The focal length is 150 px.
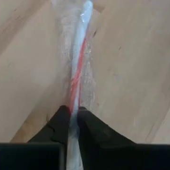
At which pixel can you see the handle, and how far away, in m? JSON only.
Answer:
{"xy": [73, 104], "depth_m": 0.103}

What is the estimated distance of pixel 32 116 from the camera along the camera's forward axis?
0.315 ft

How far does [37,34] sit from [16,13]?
20 mm

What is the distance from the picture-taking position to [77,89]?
0.106m

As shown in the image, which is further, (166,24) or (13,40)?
(166,24)

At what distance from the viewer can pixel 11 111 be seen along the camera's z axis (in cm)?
9.2

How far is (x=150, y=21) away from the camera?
13.4cm

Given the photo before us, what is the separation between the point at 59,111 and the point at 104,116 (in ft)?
0.118

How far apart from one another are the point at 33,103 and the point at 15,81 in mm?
19

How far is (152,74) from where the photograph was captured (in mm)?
130

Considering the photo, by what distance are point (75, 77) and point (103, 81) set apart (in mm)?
21

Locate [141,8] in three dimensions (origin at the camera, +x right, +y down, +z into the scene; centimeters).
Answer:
(4.5, -6.2, 13.3)

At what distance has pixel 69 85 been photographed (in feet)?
0.343

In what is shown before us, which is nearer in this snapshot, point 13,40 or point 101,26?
point 13,40

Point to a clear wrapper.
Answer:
(76, 66)

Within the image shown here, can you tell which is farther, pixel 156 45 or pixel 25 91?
pixel 156 45

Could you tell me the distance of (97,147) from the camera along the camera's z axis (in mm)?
62

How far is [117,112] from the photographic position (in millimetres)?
116

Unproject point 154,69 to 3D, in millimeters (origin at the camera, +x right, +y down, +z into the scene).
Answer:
(54, -12, 131)
